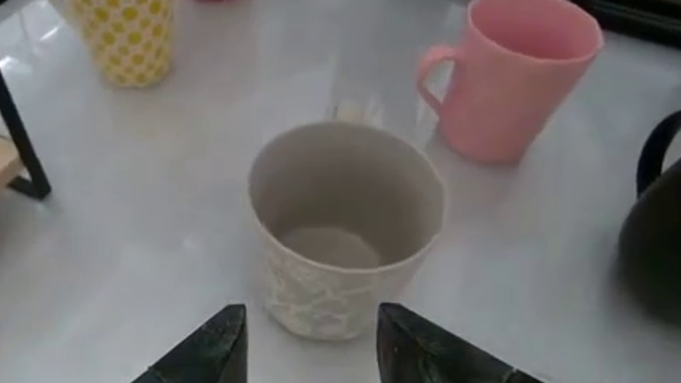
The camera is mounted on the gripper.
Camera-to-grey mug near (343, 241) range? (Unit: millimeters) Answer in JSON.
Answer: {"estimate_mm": 342}
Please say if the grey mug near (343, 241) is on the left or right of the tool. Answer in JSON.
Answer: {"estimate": "right"}
